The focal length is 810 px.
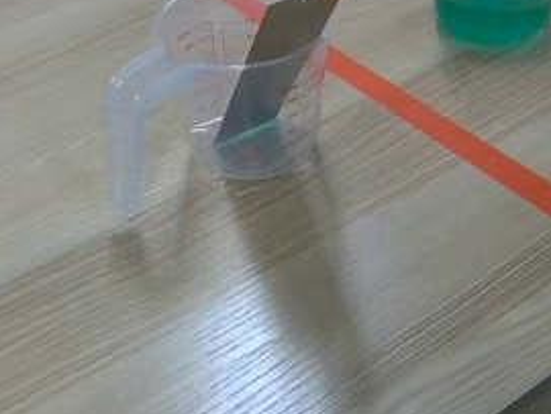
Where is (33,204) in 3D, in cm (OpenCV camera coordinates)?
(-13.1, -0.1, 42.4)

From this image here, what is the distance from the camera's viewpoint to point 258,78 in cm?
38.3

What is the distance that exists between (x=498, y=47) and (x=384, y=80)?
88 millimetres

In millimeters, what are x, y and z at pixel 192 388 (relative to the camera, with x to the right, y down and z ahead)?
(-36, 79, 347)

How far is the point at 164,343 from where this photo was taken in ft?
1.193

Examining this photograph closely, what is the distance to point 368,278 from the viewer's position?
0.397m

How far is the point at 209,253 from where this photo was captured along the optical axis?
15.91 inches

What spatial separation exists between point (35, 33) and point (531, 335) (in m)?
0.377

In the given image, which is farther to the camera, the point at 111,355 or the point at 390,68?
the point at 390,68

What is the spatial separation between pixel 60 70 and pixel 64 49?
23mm

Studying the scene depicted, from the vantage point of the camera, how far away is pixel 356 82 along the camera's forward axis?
1.685ft

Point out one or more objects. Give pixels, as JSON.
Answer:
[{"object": "grey metal strip", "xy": [276, 56]}]

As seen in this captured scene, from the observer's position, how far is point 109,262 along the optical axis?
39.7cm

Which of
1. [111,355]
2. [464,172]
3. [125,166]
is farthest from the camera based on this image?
[464,172]

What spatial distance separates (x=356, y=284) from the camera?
1.295 ft

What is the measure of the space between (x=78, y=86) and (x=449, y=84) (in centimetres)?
23.5

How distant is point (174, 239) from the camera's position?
41.0 cm

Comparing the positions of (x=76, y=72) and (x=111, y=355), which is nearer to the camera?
(x=111, y=355)
